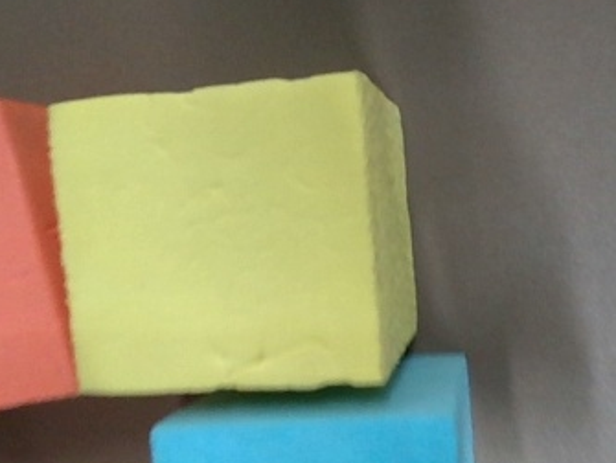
Looking at this photo, what's the depth of point [534, 2], in centimetres? Number only.
18.0
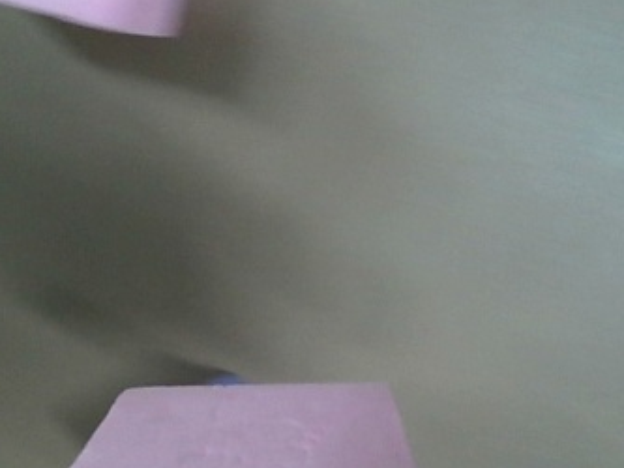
Looking at this photo, what's the depth of point [253, 405], in centimetres? Number only.
15.7
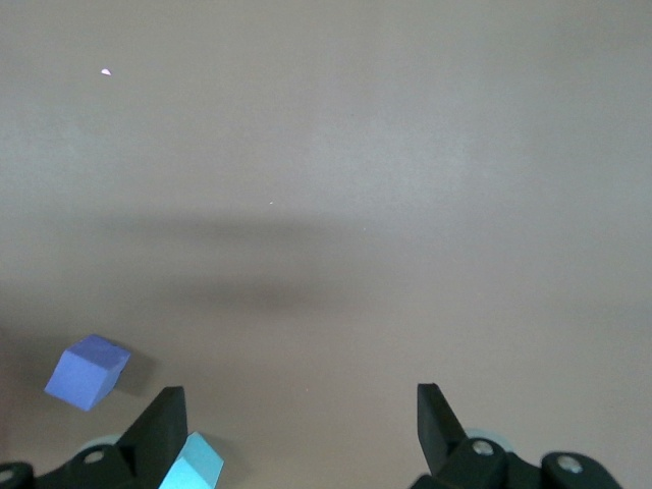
Looking at this photo, what's the depth of point [273, 52], in centimetres? Number only.
48.1
